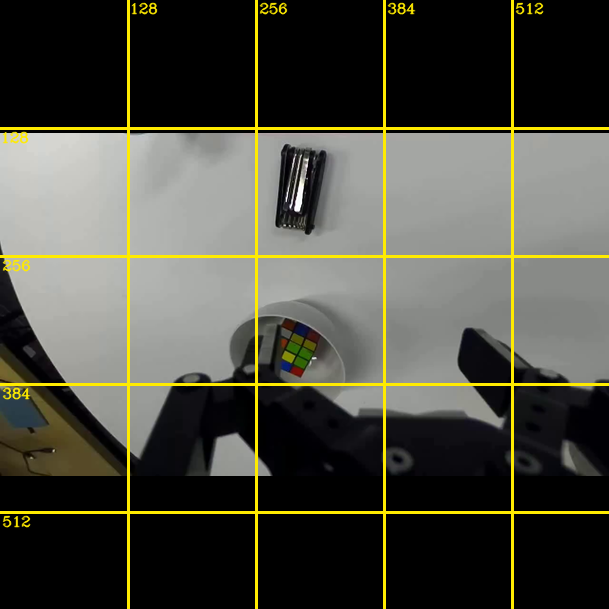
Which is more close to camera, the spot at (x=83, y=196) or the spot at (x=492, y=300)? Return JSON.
{"estimate": "spot at (x=492, y=300)"}
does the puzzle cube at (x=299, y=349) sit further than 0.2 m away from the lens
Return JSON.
{"estimate": true}
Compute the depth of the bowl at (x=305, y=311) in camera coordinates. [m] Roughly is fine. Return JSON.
{"estimate_m": 0.40}
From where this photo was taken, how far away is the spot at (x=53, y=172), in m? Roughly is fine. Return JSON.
{"estimate_m": 0.45}
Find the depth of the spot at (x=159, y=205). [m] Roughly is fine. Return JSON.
{"estimate_m": 0.43}
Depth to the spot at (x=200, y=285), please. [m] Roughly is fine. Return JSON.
{"estimate_m": 0.48}
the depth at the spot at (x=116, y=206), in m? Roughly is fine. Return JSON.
{"estimate_m": 0.45}
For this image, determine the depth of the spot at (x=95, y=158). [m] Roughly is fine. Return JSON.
{"estimate_m": 0.42}
